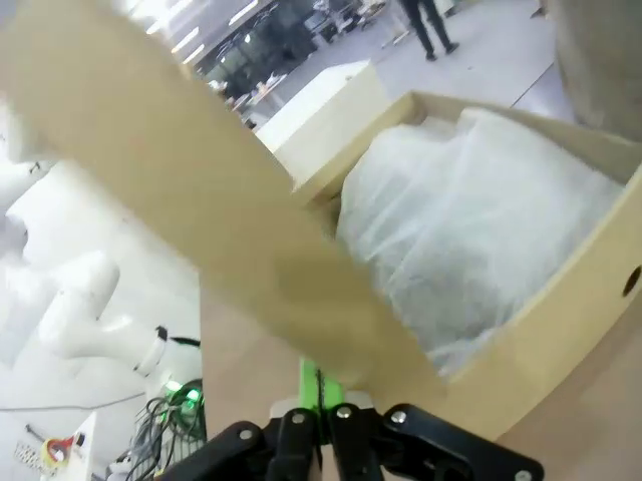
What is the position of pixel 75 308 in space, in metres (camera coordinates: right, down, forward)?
(-0.487, 0.120, 0.606)

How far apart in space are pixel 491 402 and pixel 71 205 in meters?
1.79

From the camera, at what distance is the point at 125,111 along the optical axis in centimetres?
6.4

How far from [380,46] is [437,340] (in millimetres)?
5356

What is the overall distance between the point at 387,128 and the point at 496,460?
41.8 cm

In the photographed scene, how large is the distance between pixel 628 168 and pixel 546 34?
3.33 meters

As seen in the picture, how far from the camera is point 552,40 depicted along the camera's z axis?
2256mm

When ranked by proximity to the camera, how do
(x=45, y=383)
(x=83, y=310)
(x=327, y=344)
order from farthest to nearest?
(x=45, y=383)
(x=83, y=310)
(x=327, y=344)

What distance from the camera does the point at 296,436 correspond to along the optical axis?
91mm

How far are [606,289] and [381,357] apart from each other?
0.539 feet

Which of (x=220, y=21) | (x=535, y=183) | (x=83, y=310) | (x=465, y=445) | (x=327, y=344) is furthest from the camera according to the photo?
(x=220, y=21)

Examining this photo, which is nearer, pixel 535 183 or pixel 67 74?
pixel 67 74

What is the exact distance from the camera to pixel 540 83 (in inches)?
80.91

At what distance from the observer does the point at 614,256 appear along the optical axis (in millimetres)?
163

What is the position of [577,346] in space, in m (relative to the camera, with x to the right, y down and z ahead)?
(0.170, 0.065, 0.194)

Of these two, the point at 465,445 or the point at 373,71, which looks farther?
the point at 373,71

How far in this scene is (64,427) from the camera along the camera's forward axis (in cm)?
126.7

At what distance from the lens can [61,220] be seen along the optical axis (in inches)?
54.36

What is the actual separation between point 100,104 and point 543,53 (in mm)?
3228

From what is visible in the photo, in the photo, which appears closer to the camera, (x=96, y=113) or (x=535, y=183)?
(x=96, y=113)

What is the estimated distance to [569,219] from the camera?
197mm

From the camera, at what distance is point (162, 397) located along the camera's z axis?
71.6 centimetres

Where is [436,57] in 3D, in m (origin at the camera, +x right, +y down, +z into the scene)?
(1.270, -2.082, 3.488)
